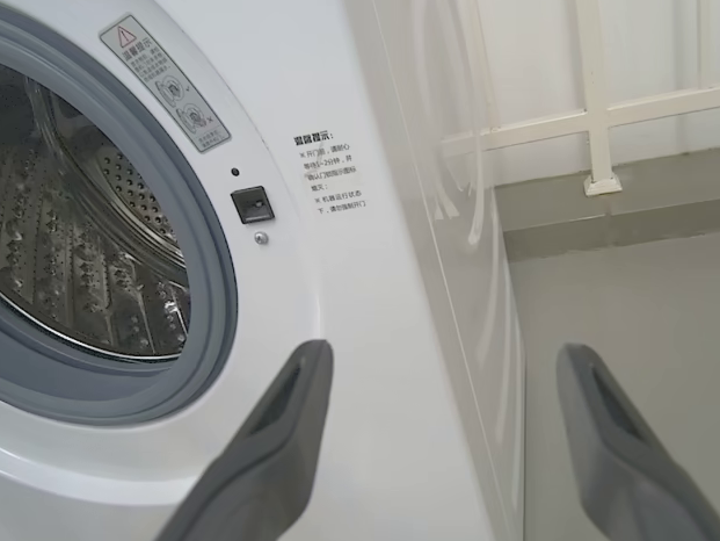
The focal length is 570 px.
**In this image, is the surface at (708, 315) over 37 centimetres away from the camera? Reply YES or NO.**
YES

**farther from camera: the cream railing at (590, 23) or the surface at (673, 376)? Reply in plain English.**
Checking the cream railing at (590, 23) against the surface at (673, 376), the farther from the camera turns out to be the cream railing at (590, 23).

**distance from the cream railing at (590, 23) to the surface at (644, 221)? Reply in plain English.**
Between the cream railing at (590, 23) and the surface at (644, 221), the distance is 36.2 centimetres.

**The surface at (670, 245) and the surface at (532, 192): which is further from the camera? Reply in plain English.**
As for the surface at (670, 245) and the surface at (532, 192), the farther away is the surface at (532, 192).

